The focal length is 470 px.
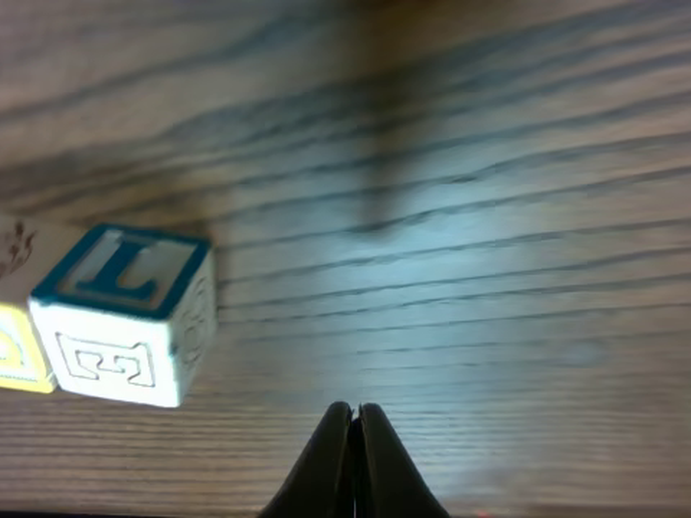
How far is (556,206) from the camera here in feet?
0.34

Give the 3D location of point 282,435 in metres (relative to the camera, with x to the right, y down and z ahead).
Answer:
(-0.023, 0.064, 0.170)

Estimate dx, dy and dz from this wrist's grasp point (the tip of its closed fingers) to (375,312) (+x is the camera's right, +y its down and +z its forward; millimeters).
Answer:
(7, -20, 33)

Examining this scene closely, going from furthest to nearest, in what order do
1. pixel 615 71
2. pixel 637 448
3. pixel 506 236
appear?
1. pixel 637 448
2. pixel 506 236
3. pixel 615 71

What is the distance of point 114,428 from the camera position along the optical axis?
0.18 metres

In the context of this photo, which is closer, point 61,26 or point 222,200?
point 61,26

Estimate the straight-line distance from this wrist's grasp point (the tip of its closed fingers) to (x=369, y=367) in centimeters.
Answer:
4.8

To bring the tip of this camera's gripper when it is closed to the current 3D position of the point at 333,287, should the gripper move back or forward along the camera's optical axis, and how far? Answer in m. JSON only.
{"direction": "forward", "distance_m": 0.029}

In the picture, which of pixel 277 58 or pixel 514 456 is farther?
pixel 514 456

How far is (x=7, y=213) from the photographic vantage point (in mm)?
119

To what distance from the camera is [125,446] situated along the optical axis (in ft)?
0.61

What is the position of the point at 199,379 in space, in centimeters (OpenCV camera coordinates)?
(-4.8, 3.9, 15.4)

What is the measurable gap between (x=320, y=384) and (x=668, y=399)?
10.6 centimetres

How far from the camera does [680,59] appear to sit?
8.3cm

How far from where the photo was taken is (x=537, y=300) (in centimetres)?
12.0

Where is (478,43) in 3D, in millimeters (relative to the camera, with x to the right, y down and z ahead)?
(25, -40, 85)

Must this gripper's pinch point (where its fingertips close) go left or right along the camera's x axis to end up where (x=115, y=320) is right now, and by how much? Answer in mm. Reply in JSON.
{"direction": "left", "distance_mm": 48}

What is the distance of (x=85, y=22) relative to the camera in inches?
3.52

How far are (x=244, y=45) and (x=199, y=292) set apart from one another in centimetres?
5.8

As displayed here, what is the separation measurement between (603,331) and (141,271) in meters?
0.12

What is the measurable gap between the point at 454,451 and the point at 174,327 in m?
0.11

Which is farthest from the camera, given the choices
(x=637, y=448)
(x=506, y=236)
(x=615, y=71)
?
(x=637, y=448)

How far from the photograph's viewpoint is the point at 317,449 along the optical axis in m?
0.07

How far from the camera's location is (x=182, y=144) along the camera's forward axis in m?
0.10

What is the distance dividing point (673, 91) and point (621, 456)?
12.8 centimetres

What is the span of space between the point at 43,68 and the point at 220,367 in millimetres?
94

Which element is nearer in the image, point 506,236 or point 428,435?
point 506,236
